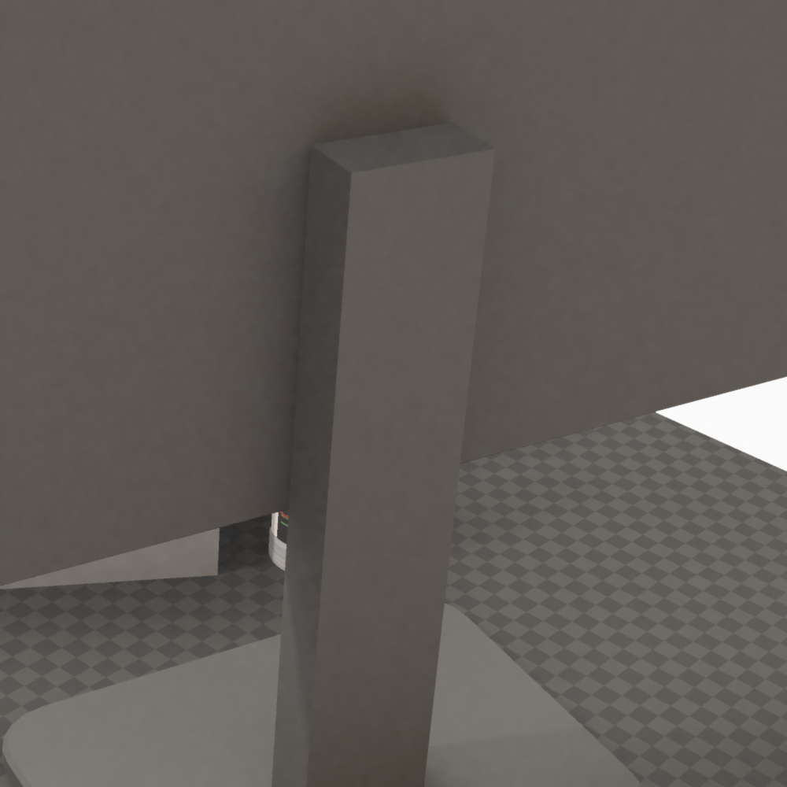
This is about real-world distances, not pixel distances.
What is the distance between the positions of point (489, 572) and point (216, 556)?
0.426ft

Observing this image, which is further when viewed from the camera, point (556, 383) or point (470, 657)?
point (470, 657)

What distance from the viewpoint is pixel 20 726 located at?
76.7cm

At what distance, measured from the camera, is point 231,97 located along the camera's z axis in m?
0.591

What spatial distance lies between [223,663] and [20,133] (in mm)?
322

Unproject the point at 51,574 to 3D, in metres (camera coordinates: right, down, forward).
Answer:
(-0.155, 0.082, 0.867)

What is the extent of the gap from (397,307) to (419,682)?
16.6 cm

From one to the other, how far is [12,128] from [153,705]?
308 mm

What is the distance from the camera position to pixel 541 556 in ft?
3.028

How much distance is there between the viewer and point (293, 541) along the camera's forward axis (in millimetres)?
683

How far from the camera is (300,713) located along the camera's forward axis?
70.7 centimetres

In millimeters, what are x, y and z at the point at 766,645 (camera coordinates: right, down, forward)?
(170, 115, 873)

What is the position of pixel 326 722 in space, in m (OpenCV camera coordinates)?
(-0.025, 0.121, 0.705)

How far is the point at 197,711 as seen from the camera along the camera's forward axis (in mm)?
784

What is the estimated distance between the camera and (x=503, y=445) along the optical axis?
0.729 m

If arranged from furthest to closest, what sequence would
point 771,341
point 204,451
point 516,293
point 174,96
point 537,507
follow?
1. point 537,507
2. point 771,341
3. point 516,293
4. point 204,451
5. point 174,96

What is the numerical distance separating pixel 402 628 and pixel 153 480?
0.390ft

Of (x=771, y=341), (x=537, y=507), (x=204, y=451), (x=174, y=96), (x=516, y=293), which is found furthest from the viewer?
(x=537, y=507)

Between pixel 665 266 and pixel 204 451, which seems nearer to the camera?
pixel 204 451

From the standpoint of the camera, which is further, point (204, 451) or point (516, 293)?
point (516, 293)

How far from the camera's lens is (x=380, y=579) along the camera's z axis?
0.686 metres

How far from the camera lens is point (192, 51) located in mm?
576

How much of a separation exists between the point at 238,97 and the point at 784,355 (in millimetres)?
303
